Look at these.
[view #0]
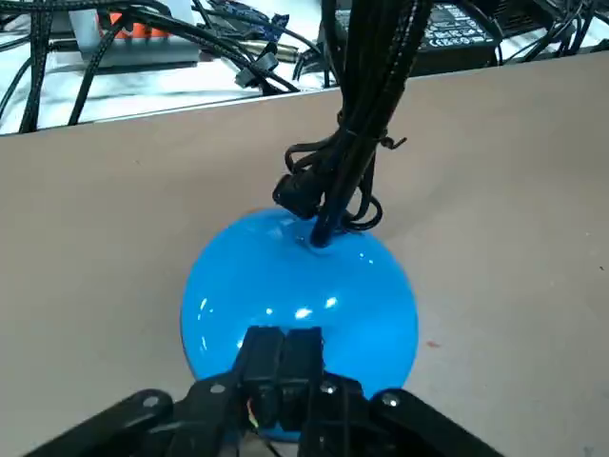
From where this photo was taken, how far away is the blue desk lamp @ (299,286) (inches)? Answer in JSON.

{"result_in": 8.6}

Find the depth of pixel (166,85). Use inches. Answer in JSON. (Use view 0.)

{"result_in": 12.4}

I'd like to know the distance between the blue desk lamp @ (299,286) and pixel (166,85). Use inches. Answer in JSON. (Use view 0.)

{"result_in": 8.6}

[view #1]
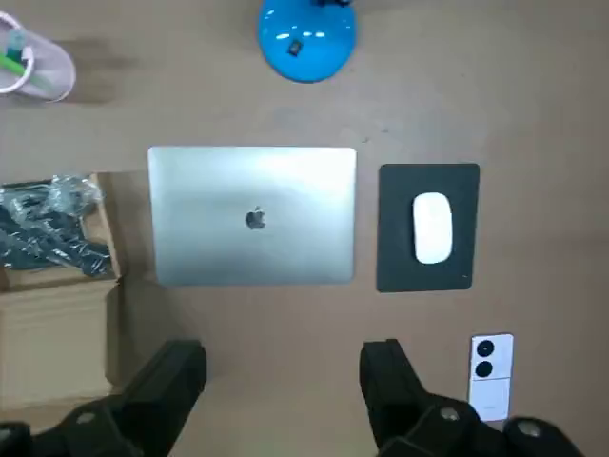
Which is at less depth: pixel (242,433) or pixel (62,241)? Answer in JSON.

{"result": "pixel (62,241)"}

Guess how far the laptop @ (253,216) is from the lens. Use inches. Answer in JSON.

{"result_in": 22.3}

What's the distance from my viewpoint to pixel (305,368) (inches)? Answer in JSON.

{"result_in": 24.6}

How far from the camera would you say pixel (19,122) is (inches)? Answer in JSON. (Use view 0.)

{"result_in": 10.3}

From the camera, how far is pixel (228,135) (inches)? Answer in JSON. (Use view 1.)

{"result_in": 21.4}

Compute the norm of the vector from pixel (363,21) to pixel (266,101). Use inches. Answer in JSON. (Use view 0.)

{"result_in": 8.7}

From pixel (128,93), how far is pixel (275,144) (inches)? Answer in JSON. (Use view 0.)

{"result_in": 5.2}

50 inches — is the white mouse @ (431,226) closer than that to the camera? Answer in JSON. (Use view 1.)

{"result": true}

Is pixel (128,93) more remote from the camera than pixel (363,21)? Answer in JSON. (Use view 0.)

{"result": true}

